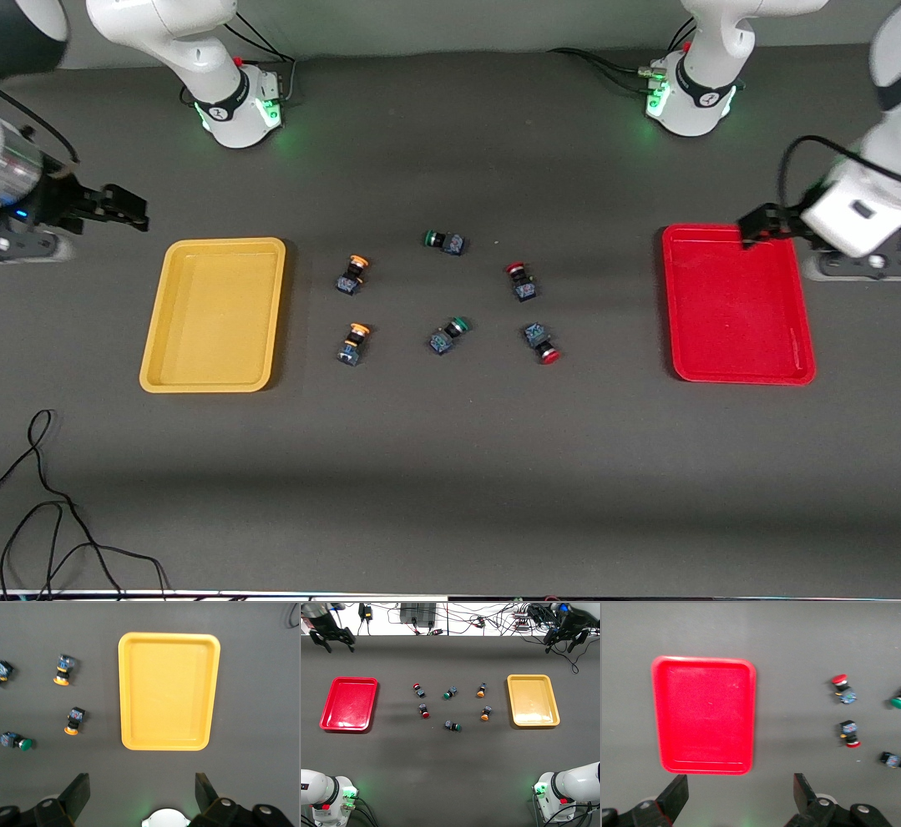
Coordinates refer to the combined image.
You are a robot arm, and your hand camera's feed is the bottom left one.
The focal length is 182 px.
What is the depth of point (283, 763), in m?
0.609
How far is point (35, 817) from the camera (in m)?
0.096
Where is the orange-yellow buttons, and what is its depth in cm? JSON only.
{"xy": [63, 669], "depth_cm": 47.9}
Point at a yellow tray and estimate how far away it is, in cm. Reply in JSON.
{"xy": [168, 691], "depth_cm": 53.0}
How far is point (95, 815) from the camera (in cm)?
68.2
